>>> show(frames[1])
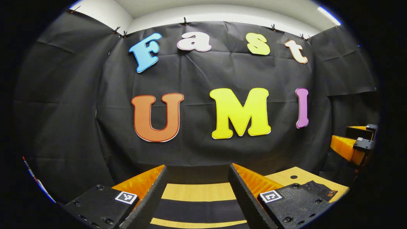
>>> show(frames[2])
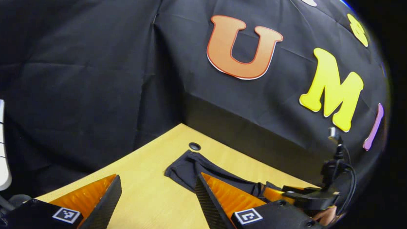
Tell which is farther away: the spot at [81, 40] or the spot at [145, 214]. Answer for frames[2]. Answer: spot at [81, 40]
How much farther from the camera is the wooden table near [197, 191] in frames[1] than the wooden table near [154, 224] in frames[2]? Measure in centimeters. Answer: 24.1
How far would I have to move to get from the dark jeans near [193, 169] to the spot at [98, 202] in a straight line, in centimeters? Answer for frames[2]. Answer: 46.5
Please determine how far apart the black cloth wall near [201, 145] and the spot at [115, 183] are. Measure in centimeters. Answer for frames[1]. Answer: 69.1
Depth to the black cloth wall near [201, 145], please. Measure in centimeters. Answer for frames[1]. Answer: 66.4
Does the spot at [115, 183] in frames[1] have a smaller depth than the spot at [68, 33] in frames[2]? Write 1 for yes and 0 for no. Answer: 0
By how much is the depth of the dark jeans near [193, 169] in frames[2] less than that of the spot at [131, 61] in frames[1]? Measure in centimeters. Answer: 15.0
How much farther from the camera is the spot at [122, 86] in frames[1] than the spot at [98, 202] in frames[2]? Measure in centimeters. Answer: 57.4
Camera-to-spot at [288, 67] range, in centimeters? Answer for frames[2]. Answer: 55.2
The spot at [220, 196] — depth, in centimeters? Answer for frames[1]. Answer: 46.5
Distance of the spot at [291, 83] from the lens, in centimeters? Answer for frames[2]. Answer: 56.0
